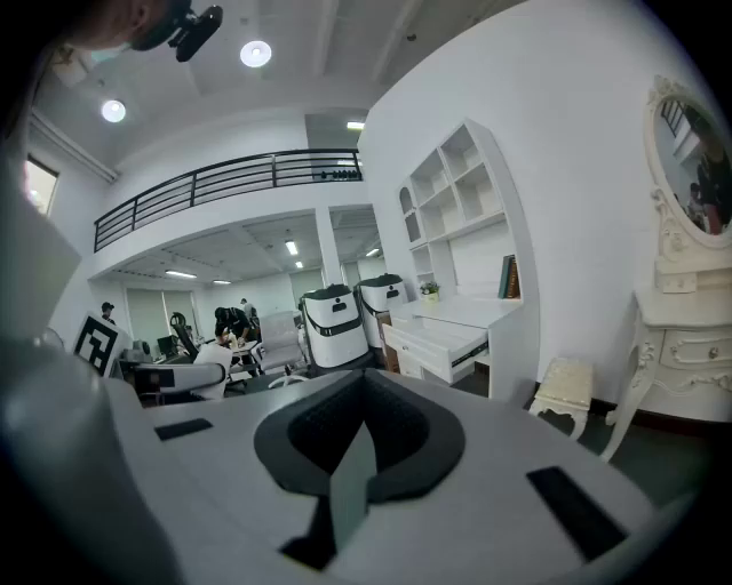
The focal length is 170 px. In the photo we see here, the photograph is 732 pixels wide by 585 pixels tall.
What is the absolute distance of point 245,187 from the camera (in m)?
2.36

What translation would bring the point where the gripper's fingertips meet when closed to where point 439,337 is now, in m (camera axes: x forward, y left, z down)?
(0.842, -0.430, 0.232)

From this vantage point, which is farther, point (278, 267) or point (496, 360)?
point (278, 267)

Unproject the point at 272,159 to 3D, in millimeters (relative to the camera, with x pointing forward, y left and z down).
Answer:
(2479, 1711, -2353)

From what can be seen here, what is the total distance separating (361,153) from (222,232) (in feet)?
9.80

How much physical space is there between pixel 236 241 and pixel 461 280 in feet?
13.82

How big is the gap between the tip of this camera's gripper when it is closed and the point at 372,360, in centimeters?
199.4

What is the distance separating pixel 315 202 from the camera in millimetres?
2550

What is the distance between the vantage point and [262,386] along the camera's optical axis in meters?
1.92

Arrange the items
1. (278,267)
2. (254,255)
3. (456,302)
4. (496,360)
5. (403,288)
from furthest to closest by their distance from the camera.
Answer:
(278,267), (254,255), (403,288), (456,302), (496,360)

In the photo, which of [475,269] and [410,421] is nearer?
[410,421]

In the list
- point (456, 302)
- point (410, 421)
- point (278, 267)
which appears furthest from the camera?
point (278, 267)

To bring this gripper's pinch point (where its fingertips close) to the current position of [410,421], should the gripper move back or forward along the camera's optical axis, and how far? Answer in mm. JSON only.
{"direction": "back", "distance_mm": 43}

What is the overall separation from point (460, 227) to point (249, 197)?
9.654ft

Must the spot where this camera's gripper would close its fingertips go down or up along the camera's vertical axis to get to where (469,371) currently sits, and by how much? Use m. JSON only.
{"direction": "down", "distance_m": 0.730}

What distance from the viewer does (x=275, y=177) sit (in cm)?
250.7

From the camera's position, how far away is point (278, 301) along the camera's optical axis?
19.287 feet

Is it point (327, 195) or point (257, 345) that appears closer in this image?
point (257, 345)

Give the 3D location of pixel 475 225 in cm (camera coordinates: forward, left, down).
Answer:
(100.9, -71.8, -42.2)

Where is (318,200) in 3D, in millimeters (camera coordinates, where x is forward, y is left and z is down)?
(2566, 785, -1429)

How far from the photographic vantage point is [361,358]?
1.88 meters

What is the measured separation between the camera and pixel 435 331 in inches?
41.59

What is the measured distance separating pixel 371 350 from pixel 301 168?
10.679 ft

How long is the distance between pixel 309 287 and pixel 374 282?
4368 millimetres

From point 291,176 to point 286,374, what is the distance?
3.13 metres

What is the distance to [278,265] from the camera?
205.85 inches

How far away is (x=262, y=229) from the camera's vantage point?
3174mm
